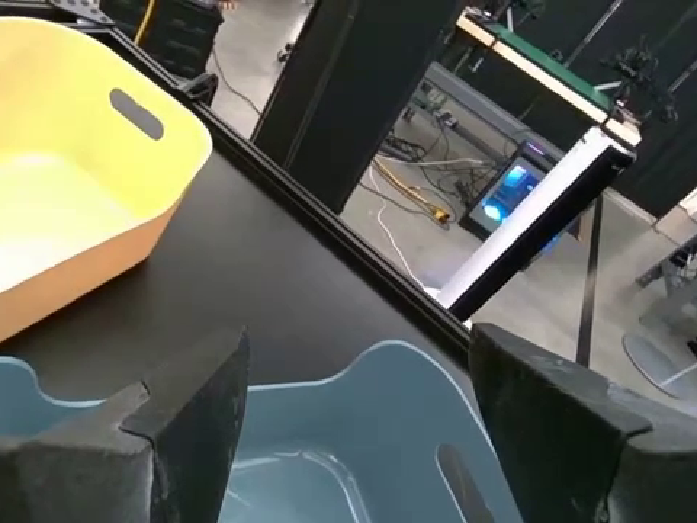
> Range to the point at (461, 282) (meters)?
1.356 m.
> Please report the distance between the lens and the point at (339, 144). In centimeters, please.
154.5 cm.
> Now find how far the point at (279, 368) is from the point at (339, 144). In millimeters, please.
1240 mm.
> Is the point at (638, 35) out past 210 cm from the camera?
Yes.
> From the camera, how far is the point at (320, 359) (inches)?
16.9 in.
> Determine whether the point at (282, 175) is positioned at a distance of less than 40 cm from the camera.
No.
